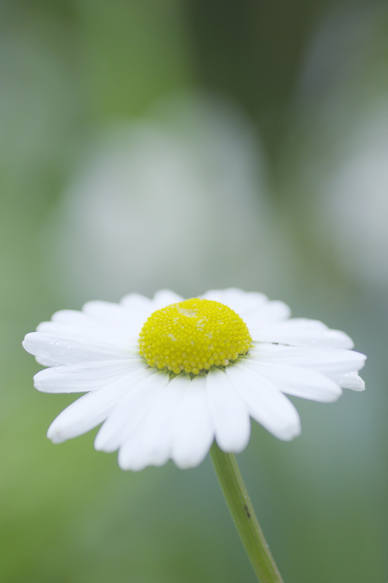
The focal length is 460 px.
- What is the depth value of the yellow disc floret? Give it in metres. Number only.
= 0.062
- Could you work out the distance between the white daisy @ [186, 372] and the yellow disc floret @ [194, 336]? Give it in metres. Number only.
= 0.005
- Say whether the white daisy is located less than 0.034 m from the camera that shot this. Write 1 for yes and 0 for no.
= 0
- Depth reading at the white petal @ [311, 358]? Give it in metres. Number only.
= 0.060
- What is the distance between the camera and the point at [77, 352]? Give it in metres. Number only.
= 0.065
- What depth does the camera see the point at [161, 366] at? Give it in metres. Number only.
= 0.062
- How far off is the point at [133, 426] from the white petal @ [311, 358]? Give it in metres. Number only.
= 0.024
